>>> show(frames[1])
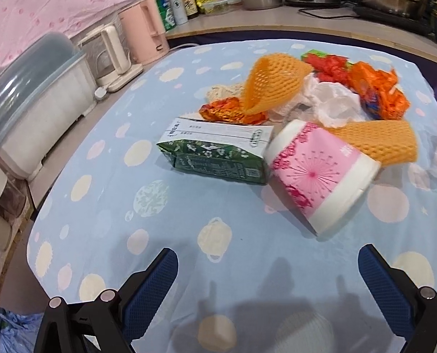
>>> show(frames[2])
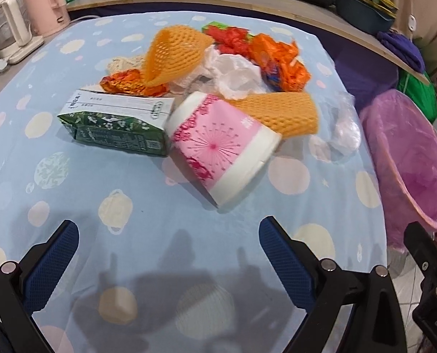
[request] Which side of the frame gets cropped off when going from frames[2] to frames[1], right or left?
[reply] Right.
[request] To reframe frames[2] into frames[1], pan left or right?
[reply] Left.
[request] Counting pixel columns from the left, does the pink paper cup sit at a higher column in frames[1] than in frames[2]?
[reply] Yes.
